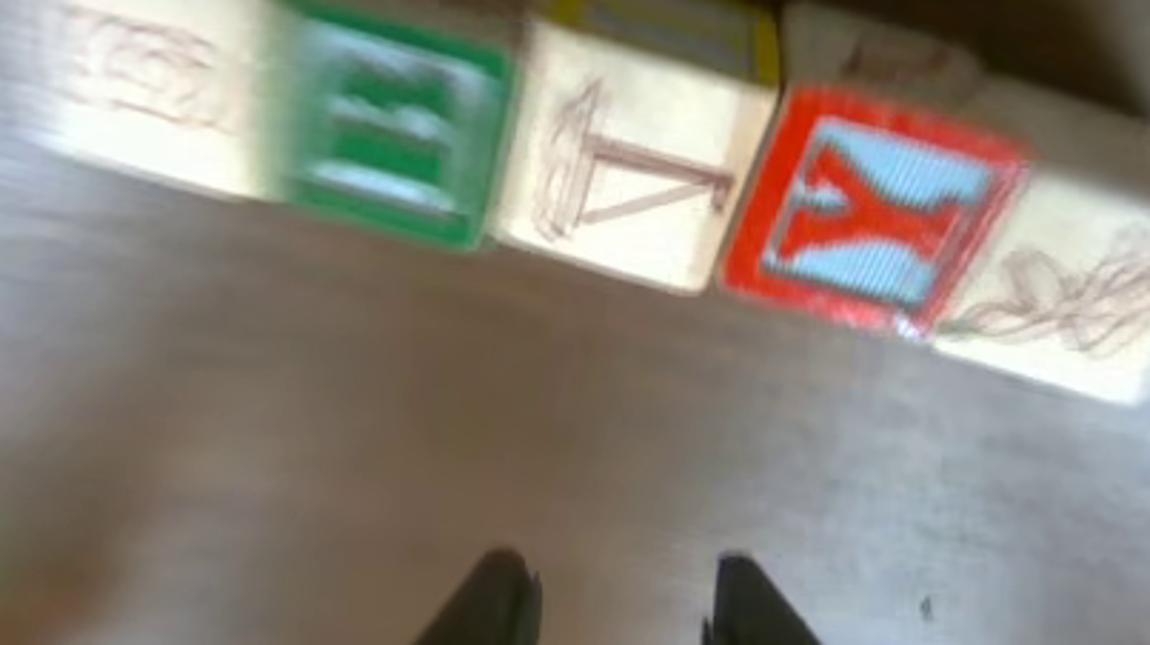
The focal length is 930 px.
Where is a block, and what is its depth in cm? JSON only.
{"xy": [652, 58], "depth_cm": 11.2}
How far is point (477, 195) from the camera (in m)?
0.123
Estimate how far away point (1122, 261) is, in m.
0.117
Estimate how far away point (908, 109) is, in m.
0.113
